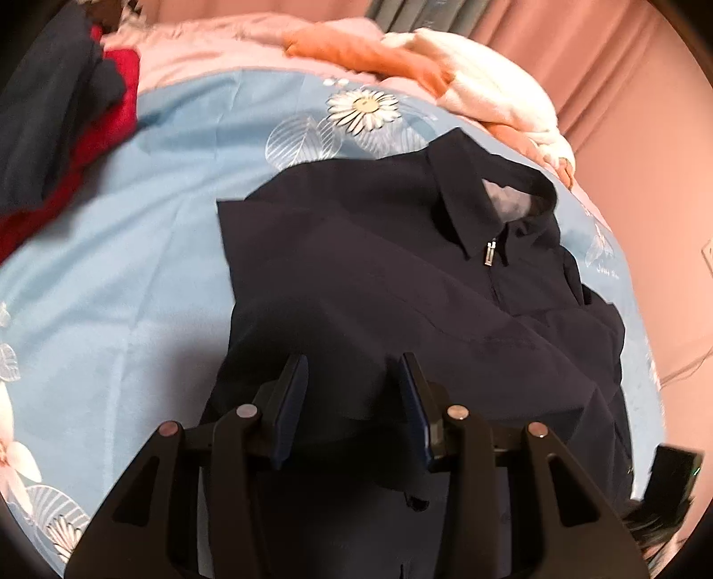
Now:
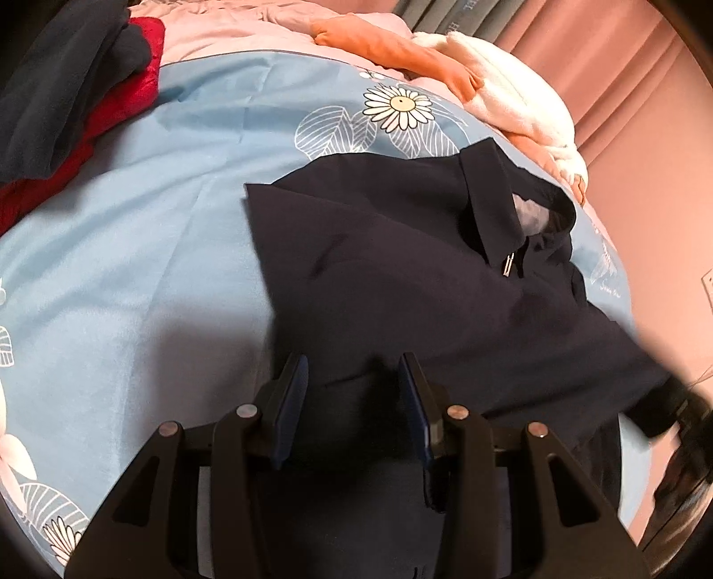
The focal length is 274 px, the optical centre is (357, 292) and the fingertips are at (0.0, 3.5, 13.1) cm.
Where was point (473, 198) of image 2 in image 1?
[443, 190]
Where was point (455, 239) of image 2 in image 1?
[430, 233]
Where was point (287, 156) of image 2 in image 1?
[259, 169]
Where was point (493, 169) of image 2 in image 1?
[461, 158]
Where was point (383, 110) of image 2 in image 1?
[348, 114]
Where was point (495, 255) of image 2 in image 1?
[473, 244]
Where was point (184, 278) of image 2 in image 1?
[167, 290]
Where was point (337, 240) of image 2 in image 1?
[301, 244]
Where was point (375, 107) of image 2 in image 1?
[339, 111]
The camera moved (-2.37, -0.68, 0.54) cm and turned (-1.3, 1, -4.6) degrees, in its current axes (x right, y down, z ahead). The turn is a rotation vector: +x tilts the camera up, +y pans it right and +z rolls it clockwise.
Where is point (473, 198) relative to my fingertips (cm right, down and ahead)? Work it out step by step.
Match in image 1: (443, 190)
Lens distortion: too large to triangulate
Depth ≈ 22.4 cm
Right of the camera ≈ 10.7 cm
Down from the camera ≈ -8.6 cm
From the fingertips = (right, down, depth) - fingertips = (10.7, -8.6, 22.4) - (0.0, 3.5, 13.1) = (10.7, -12.1, 9.3) cm
Would the fingertips close on that exact spot? no
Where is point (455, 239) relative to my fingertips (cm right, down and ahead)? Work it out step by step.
Match in image 1: (430, 233)
Lens distortion: too large to triangulate
Depth ≈ 24.5 cm
Right of the camera ≈ 9.4 cm
Down from the camera ≈ -5.0 cm
From the fingertips = (right, down, depth) - fingertips = (9.4, -5.0, 24.5) - (0.0, 3.5, 13.1) = (9.4, -8.5, 11.4) cm
Would the fingertips close on that exact spot? no
